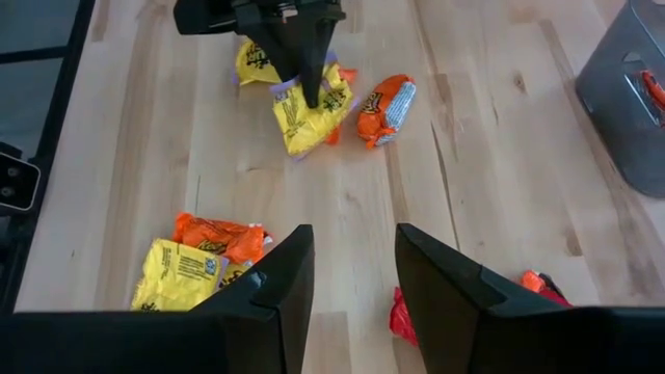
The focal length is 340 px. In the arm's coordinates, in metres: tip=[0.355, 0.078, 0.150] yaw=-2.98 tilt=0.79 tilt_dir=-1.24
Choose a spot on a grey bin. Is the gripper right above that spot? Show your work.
Grey bin: at (627, 115)
Spot straight below the gripper: (379, 294)
Offset right in the image ≈ 0.183 m
Offset up in the image ≈ 0.116 m
Image right, in the arm's axes = (cos(yaw), sin(yaw)) = (cos(-2.98), sin(-2.98)) = (-0.987, -0.161)
Image up, in the arm's axes = (-sin(yaw), cos(yaw)) = (0.161, -0.987)
Move = offset right × image right + offset up × image up = 0.183 × (-0.987, -0.161) + 0.116 × (0.161, -0.987) = (-0.162, -0.144) m
Goal = tip + move = (0.355, 0.078) + (-0.162, -0.144) = (0.193, -0.066) m
Length of the move = √((-0.162)² + (-0.144)²) = 0.217 m
Lined up (within 0.02 m)? 0.217 ≥ 0.02, so no
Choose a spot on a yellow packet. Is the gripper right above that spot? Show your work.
Yellow packet: at (181, 268)
Spot straight below the gripper: (379, 294)
Offset right in the image ≈ -0.150 m
Offset up in the image ≈ 0.018 m
Image right, in the arm's axes = (cos(yaw), sin(yaw)) = (cos(-2.98), sin(-2.98)) = (-0.987, -0.161)
Image up, in the arm's axes = (-sin(yaw), cos(yaw)) = (0.161, -0.987)
Move = offset right × image right + offset up × image up = -0.150 × (-0.987, -0.161) + 0.018 × (0.161, -0.987) = (0.151, 0.006) m
Goal = tip + move = (0.355, 0.078) + (0.151, 0.006) = (0.506, 0.084) m
Length of the move = √(0.151² + 0.006²) = 0.151 m
Lined up (within 0.02 m)? 0.151 ≥ 0.02, so no
